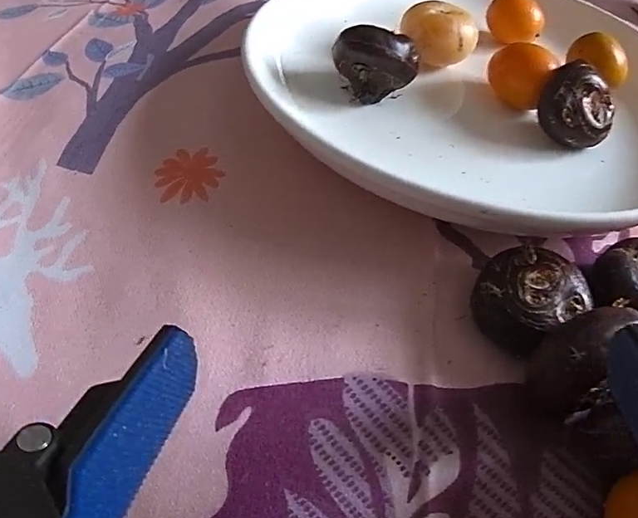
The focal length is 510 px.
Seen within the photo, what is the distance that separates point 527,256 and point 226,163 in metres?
0.135

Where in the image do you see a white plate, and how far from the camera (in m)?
(474, 176), 0.209 m

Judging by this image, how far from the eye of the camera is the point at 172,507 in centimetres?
13.5

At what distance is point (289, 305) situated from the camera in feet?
0.590

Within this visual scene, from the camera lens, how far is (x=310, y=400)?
15.8 cm

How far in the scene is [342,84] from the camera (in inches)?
9.89

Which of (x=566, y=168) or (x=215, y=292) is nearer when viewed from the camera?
(x=215, y=292)

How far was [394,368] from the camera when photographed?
164 millimetres

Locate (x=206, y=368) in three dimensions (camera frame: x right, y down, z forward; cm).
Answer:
(-3.8, 3.6, 16.5)

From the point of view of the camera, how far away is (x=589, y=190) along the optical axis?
20.4cm

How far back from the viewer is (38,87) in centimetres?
26.4

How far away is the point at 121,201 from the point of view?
0.691ft

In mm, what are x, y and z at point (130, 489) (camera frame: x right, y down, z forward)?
(-36, 44, 85)

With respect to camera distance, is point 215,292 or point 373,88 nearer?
point 215,292

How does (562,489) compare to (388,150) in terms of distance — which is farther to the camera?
(388,150)

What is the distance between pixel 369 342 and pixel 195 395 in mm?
60

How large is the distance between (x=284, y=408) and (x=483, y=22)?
11.07 inches

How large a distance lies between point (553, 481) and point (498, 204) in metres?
0.091
